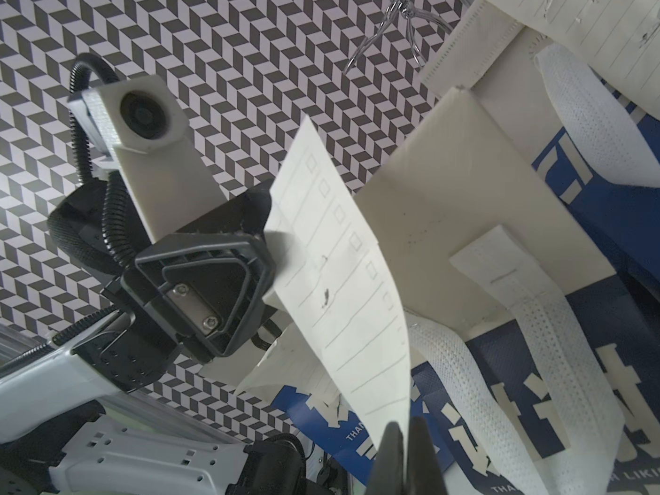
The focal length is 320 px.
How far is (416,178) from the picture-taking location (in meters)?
0.102

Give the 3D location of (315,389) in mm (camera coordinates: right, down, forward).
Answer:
(-11, 125, 302)

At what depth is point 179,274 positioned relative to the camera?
0.173 meters

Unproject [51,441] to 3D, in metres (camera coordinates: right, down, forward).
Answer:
(-0.300, 0.199, 0.403)

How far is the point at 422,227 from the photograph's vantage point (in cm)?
11.3

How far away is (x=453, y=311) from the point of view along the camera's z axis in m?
0.134

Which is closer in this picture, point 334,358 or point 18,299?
point 334,358

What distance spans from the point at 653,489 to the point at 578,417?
0.146ft

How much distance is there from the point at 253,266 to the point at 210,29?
0.566m

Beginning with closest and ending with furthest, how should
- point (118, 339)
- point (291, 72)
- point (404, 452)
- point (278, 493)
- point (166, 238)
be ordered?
1. point (404, 452)
2. point (166, 238)
3. point (118, 339)
4. point (278, 493)
5. point (291, 72)

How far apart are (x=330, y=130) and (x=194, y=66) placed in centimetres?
24.4

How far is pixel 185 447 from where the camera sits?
1.364 ft

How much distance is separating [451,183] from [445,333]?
0.236 feet

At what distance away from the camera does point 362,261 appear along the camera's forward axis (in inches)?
3.91

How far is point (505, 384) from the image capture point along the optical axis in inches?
5.17

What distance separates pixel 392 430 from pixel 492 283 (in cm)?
6.8

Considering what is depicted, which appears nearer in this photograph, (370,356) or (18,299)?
(370,356)

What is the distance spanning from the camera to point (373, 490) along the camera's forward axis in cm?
6.4

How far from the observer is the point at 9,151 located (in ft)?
1.987

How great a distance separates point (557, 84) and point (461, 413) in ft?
0.547

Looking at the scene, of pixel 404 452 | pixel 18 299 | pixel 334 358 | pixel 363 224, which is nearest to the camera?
pixel 404 452

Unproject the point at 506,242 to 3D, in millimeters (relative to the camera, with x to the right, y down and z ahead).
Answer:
(64, -2, 105)

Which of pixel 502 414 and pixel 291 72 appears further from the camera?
pixel 291 72
